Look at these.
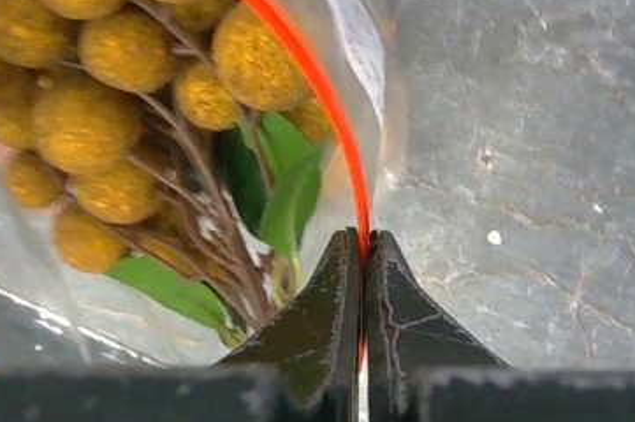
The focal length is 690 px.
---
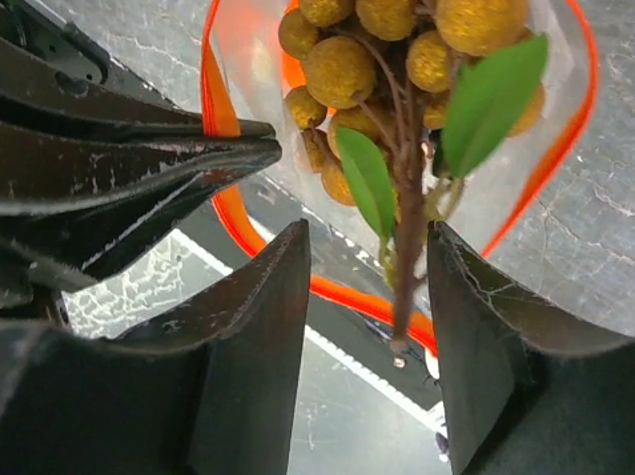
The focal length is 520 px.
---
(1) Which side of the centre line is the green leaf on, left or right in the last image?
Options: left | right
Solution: right
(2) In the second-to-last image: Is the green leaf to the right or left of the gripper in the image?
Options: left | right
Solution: left
